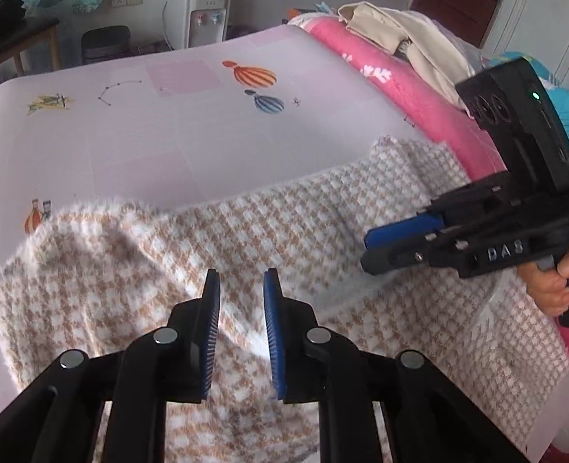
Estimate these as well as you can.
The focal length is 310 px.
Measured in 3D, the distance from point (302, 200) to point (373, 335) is 110 mm.
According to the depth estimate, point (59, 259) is 162 mm from the camera.
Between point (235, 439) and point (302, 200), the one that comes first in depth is point (235, 439).
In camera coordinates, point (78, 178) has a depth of 238 mm.
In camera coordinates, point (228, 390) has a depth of 155 mm.
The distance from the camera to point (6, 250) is 176 mm.
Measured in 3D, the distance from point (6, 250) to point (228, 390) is 213 mm.
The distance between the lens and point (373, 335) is 190 mm.
